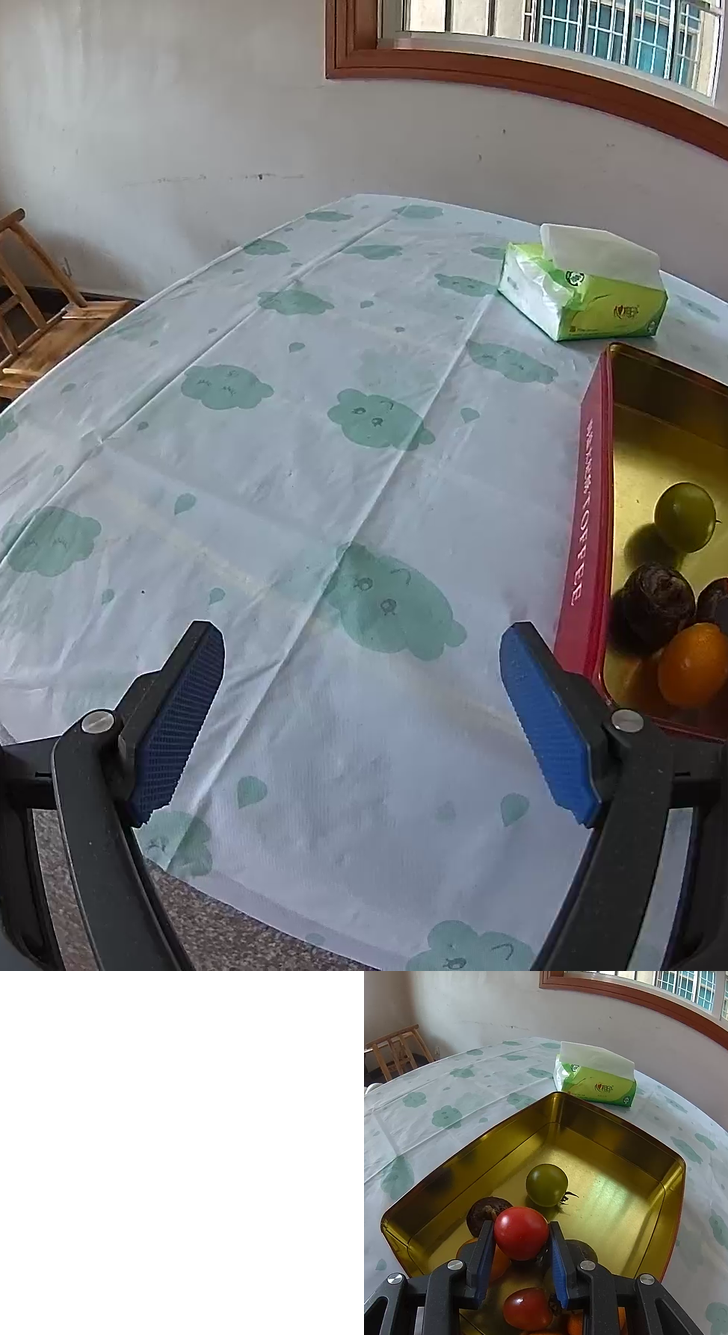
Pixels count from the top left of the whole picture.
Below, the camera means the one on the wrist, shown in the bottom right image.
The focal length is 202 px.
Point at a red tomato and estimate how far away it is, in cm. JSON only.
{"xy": [521, 1233], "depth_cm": 10.0}
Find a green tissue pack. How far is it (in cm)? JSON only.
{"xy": [598, 1087], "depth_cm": 28.0}
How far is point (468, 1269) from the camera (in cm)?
7.2
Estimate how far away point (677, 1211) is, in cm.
12.9
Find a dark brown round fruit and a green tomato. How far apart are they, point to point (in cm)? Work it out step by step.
Dark brown round fruit: at (482, 1211), depth ~ 15.0 cm
Green tomato: at (546, 1185), depth ~ 16.6 cm
Difference in the image plane ~ 5.4 cm
Depth difference = 16.6 - 15.0 = 1.6 cm
Distance = sqrt(difference in the image plane**2 + depth difference**2) = sqrt(5.4**2 + 1.6**2) = 5.6 cm
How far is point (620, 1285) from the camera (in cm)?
6.5
